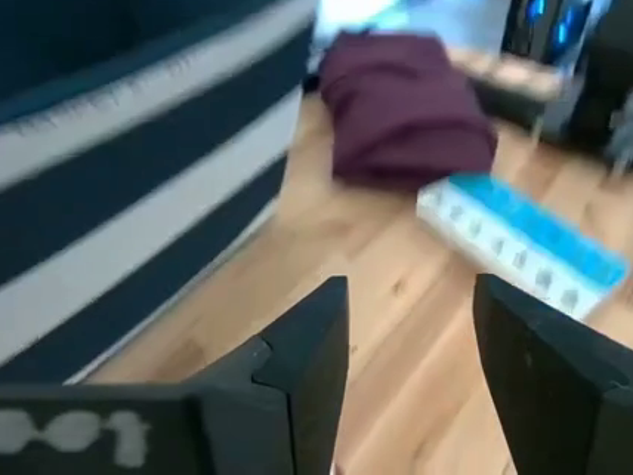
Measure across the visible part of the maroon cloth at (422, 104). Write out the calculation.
Physical size ≈ 17.3 cm
Opposite edges: (331, 120), (475, 95)
Size in pixels = √((475 - 331)² + (120 - 95)²) = 146 px
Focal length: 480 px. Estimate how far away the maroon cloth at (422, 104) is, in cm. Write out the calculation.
Distance from the camera = focal length · physical size / size in pixels = 480 · 17.3 / 146 = 56.9 cm
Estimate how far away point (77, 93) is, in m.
0.200
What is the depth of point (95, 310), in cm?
31.7
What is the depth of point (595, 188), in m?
0.563
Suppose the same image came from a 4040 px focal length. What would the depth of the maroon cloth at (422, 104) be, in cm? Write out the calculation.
Distance from the camera = focal length · physical size / size in pixels = 4040 · 17.3 / 146 = 478.7 cm
